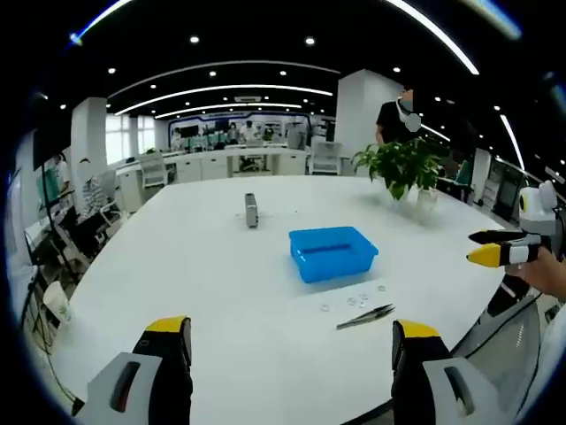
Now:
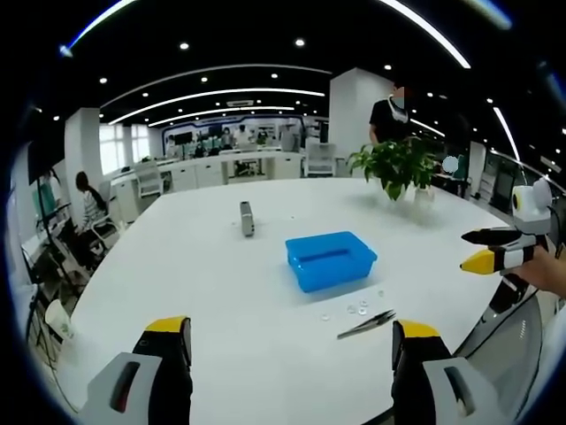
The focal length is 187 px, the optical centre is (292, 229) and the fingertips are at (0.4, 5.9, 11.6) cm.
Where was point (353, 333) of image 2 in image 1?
[352, 325]
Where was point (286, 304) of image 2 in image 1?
[287, 295]
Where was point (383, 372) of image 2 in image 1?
[381, 364]
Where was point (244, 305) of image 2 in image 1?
[245, 295]
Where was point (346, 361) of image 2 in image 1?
[344, 353]
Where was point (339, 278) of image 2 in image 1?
[340, 271]
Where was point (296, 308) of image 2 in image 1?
[297, 299]
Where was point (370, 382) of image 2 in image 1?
[368, 376]
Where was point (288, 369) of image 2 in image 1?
[287, 360]
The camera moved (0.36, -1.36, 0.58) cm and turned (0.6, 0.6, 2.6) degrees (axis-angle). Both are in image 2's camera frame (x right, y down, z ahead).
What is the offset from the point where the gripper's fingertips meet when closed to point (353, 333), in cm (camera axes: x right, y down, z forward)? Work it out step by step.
Match in image 1: (352, 325)
Lens distortion: too large to triangulate
Depth by eye ≈ 25.5 cm
Right of the camera ≈ 9.7 cm
Down from the camera ≈ 16.6 cm
Offset = (right, down, depth) - fingertips = (9.7, 16.6, 25.5) - (0.4, 5.9, 11.6) = (9.3, 10.7, 13.9) cm
Is that point where the fingertips would close? no
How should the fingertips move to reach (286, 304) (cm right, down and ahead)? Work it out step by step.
Match in image 1: (287, 295)
Lens distortion: small
Corrected for the turn = (287, 295) rotated by (-0.6, -0.6, -2.6) degrees = (288, 297)
Shift in y = 297 - 304 = -7 px, too small to triangulate
Depth by eye ≈ 31.6 cm
Right of the camera ≈ -1.1 cm
Down from the camera ≈ 13.3 cm
Offset = (right, down, depth) - fingertips = (-1.1, 13.3, 31.6) - (0.4, 5.9, 11.6) = (-1.5, 7.4, 20.0) cm
Is that point where the fingertips would close? no
